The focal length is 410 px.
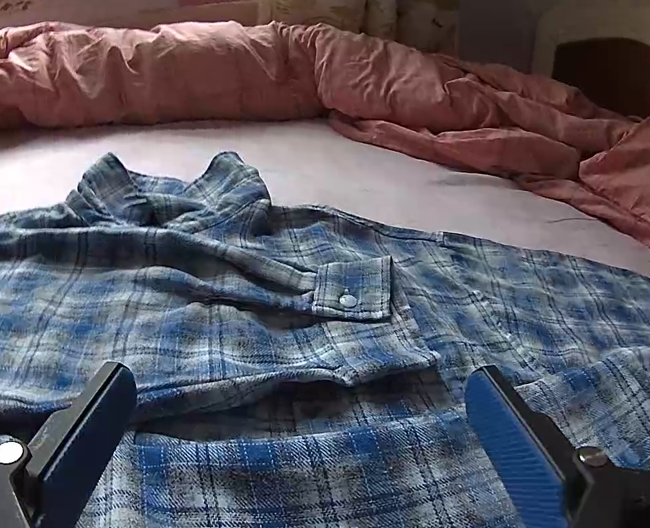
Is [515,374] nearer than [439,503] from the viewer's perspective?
No

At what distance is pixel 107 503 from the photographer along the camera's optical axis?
0.395 ft

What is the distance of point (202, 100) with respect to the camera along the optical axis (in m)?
0.69

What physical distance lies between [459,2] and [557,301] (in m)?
1.15

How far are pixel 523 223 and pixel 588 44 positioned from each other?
104.3 cm

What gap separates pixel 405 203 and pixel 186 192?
235mm

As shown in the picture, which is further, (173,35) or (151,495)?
(173,35)

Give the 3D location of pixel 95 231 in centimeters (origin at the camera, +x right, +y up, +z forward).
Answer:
(-17.0, 2.4, 26.8)

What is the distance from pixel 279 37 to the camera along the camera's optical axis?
0.77 metres

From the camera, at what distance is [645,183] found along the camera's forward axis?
0.48 meters

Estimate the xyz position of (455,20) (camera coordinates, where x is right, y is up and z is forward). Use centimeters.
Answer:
(40.4, 72.0, 102.2)

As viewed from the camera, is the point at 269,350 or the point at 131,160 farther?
the point at 131,160

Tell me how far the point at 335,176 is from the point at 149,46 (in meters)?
0.47

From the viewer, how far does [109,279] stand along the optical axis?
0.834 feet

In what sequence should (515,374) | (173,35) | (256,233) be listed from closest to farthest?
(515,374) < (256,233) < (173,35)

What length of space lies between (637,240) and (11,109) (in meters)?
1.06

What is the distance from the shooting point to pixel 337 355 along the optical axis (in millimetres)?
227

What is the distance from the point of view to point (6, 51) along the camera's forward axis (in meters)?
0.54

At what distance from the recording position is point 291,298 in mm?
268

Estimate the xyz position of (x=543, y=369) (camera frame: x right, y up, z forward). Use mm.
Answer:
(140, -68, 230)

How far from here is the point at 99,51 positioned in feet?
2.01

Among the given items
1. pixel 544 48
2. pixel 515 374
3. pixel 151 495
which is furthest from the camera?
pixel 544 48

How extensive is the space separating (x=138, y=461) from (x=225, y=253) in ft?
0.53
